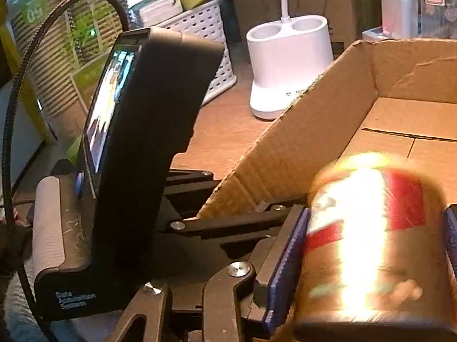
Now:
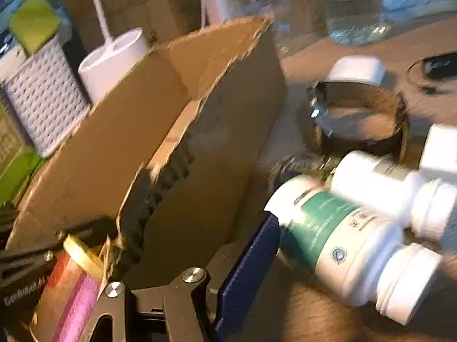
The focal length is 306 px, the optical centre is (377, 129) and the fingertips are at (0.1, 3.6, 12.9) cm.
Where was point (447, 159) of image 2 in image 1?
out of view
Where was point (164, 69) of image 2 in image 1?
[366, 62]
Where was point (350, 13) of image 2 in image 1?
out of view
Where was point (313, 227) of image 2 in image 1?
out of view
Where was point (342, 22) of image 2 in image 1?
out of view
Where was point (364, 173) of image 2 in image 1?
out of view
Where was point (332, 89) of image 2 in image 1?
out of view
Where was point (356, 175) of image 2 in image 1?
out of view
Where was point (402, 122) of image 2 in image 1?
out of view
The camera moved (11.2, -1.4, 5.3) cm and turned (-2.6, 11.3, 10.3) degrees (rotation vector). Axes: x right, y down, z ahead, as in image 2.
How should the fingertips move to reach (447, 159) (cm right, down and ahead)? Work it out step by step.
Same point in image 1: out of view, so can't triangulate
Depth ≈ 16.4 cm
Right of the camera = (x - centre x) * depth / focal length = (447 - 377) * 16.4 / 306 = 3.8 cm
Down from the camera = (y - centre y) * depth / focal length = (159 - 129) * 16.4 / 306 = 1.6 cm
Offset = (right, down, depth) - fingertips = (3.8, 1.6, 16.4) - (0.1, 3.6, 12.9) = (3.7, -2.0, 3.5) cm
Between the fingers? no
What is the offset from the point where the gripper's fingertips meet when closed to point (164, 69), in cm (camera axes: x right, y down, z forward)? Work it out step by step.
Same point in image 1: (366, 62)
Lens distortion: too large to triangulate
Depth ≈ 22.3 cm
Right of the camera ≈ -19.2 cm
Down from the camera ≈ -5.5 cm
Offset = (right, down, depth) - fingertips = (-19.2, -5.5, 22.3) - (0.1, 3.6, 12.9) = (-19.3, -9.1, 9.4) cm
Between the fingers? no
